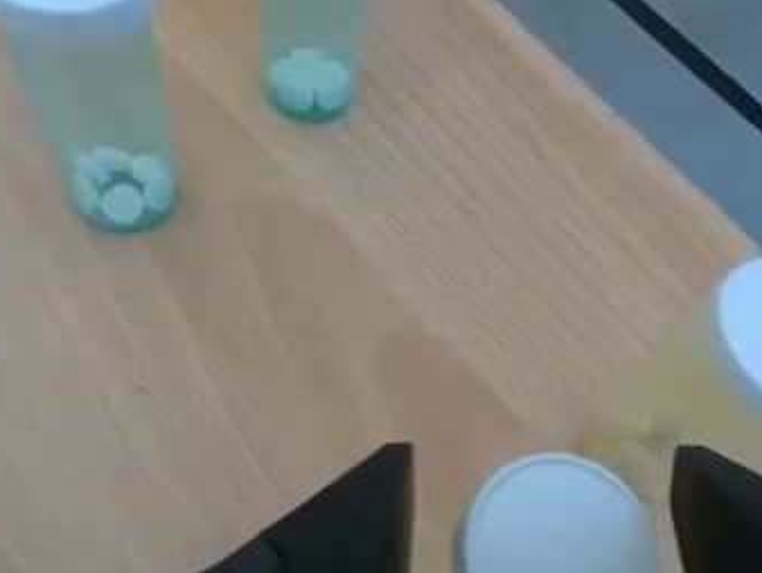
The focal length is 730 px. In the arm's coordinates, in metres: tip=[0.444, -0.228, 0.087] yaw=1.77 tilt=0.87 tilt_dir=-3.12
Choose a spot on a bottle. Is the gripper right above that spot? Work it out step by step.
Bottle: pixel (73, 7)
Spot straight below the gripper: (543, 480)
Offset right in the picture ~ -0.077 m
Offset up in the picture ~ 0.060 m
Picture right, in the arm's axes = (cos(yaw), sin(yaw)) = (cos(1.77), sin(1.77)) = (-0.198, 0.980)
Picture up, in the arm's axes = (-sin(yaw), cos(yaw)) = (-0.980, -0.198)
Move = offset right * picture right + offset up * picture up = -0.077 * (-0.198, 0.980) + 0.060 * (-0.980, -0.198) = (-0.044, -0.087) m
Goal = tip + move = (0.444, -0.228) + (-0.044, -0.087) = (0.400, -0.315) m
Length of the move = sqrt((-0.044)**2 + (-0.087)**2) = 0.097 m
Lined up (within 0.02 m)? 0.097 >= 0.02, so no
